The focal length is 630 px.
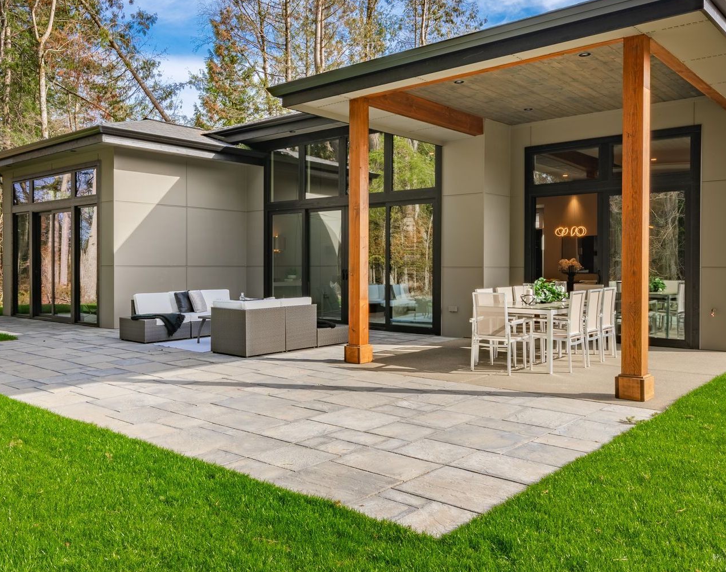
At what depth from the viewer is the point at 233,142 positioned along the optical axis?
1305 centimetres

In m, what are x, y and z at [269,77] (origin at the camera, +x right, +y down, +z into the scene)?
(-2.75, -6.16, 18.53)

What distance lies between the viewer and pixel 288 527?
2.89m

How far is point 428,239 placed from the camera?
1048 centimetres

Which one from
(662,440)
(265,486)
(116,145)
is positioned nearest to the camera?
(265,486)

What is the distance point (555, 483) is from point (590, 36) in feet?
12.7

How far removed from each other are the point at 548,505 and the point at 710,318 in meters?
6.56

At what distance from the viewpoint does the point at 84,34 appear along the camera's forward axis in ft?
64.5

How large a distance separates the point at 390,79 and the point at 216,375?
373 cm

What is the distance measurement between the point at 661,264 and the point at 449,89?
153 inches

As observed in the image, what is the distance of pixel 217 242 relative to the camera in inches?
513

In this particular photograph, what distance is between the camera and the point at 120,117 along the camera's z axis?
67.9 feet

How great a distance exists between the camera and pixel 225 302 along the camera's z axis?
8496 mm

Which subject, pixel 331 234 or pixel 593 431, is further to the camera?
pixel 331 234

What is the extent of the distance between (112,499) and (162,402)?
2378 millimetres

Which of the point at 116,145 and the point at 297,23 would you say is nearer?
the point at 116,145

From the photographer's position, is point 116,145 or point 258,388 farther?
point 116,145

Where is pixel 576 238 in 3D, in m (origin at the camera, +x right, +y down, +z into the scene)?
(3.95, -0.89, 11.59)

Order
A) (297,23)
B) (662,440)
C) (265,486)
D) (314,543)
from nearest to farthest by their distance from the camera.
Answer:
1. (314,543)
2. (265,486)
3. (662,440)
4. (297,23)

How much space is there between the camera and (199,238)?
1270cm

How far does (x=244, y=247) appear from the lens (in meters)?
13.6

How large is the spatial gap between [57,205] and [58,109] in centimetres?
882

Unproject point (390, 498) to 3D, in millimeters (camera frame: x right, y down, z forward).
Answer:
(139, 1089, 3247)
